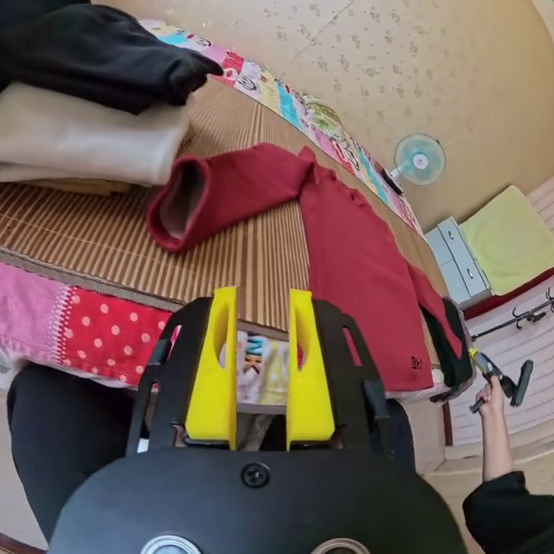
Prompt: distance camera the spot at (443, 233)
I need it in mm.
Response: approx. 2211 millimetres

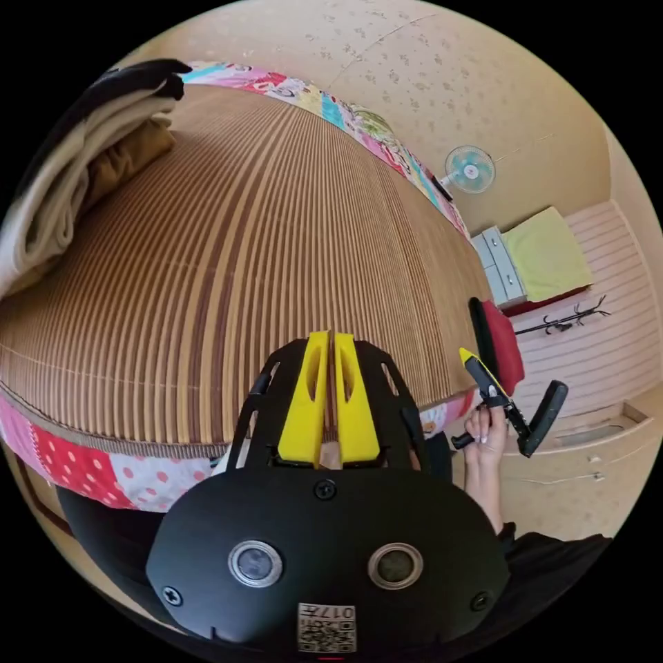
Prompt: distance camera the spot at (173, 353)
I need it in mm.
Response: approx. 118 millimetres

